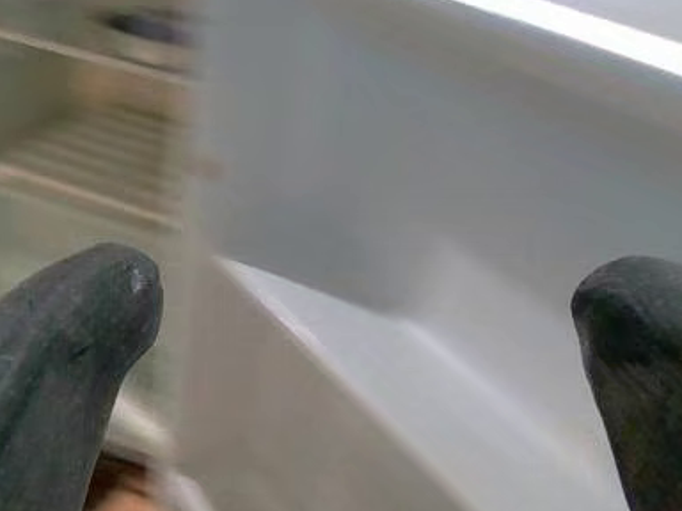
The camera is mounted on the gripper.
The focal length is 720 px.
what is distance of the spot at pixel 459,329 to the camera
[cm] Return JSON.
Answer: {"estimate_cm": 40.5}
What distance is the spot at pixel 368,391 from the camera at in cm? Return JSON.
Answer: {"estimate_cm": 39.6}
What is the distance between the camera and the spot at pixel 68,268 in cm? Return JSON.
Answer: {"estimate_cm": 8.6}
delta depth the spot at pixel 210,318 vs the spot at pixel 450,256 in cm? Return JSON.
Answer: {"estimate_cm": 10.0}
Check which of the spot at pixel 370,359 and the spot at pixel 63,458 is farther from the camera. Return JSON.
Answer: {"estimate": "spot at pixel 370,359"}
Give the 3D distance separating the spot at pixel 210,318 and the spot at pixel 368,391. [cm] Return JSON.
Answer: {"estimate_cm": 15.2}
